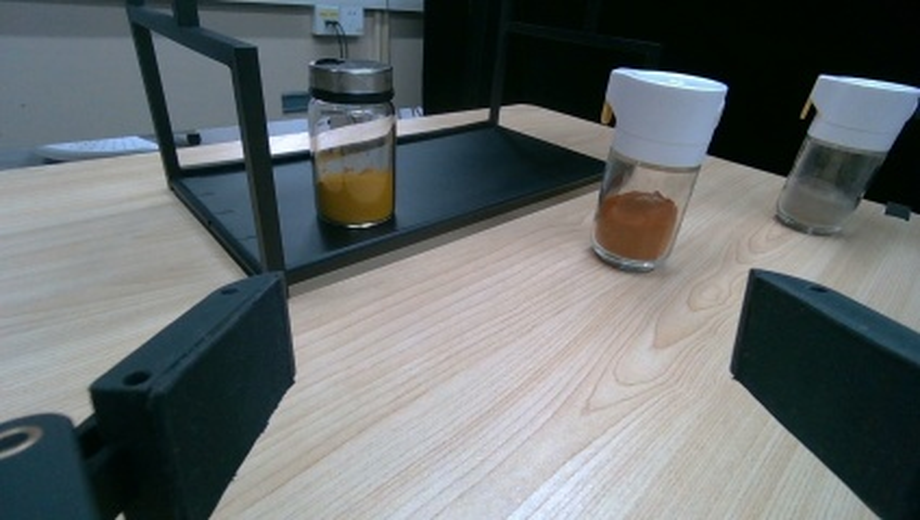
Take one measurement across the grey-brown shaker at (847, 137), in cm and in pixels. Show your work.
Actual size ≈ 14.7 cm
Opposite edges: (807, 233), (871, 81)
Size in pixels = √((871 - 807)² + (233 - 81)²) = 165 px
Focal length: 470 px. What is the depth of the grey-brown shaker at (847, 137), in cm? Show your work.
Depth = focal length · actual size / size in pixels = 470 · 14.7 / 165 = 41.9 cm
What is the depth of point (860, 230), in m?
0.510
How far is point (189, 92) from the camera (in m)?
1.400
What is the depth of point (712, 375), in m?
0.288
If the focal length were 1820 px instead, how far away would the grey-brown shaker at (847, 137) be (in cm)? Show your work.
Depth = focal length · actual size / size in pixels = 1820 · 14.7 / 165 = 162.1 cm
